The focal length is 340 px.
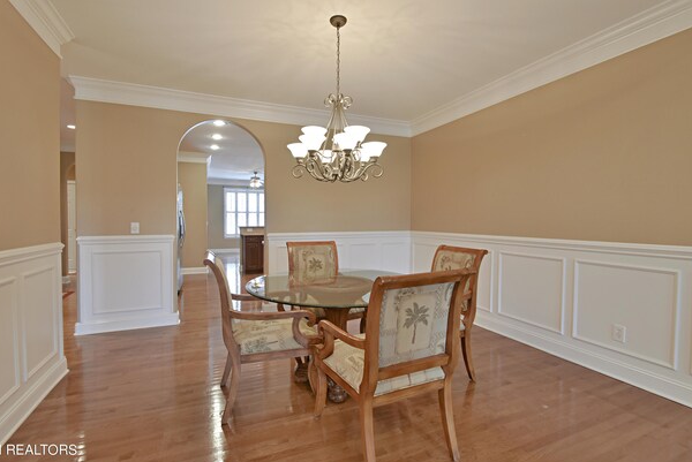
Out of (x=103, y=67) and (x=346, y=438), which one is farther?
(x=103, y=67)

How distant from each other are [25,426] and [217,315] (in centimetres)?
227

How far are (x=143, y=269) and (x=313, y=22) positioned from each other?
301 cm

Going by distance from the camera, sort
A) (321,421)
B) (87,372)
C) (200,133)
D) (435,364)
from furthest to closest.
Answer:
1. (200,133)
2. (87,372)
3. (321,421)
4. (435,364)

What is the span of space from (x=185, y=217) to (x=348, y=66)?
199 inches

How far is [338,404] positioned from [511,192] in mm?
2583

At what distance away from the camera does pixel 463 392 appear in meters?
2.36

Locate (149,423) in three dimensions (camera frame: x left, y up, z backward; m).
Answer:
(1.13, -1.11, -1.97)

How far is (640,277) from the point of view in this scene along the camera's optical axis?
2.44 m

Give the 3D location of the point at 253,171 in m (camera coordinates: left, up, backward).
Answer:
(2.58, 1.67, -9.43)

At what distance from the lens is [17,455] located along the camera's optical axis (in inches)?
66.7

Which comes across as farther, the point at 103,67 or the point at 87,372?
the point at 103,67

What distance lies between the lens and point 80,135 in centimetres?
340

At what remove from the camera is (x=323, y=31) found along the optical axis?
2486 mm

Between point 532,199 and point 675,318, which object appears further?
point 532,199

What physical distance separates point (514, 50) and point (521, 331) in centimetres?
254

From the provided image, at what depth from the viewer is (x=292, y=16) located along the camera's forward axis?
2308 millimetres

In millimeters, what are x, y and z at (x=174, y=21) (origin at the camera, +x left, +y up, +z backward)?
(1204, 1477, -2365)

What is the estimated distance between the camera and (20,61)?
1.99m

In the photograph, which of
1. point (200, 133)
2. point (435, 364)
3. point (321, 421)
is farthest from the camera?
point (200, 133)

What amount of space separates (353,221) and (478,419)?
3.04 m

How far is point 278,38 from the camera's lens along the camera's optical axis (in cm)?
259

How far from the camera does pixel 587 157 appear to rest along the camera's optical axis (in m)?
2.76
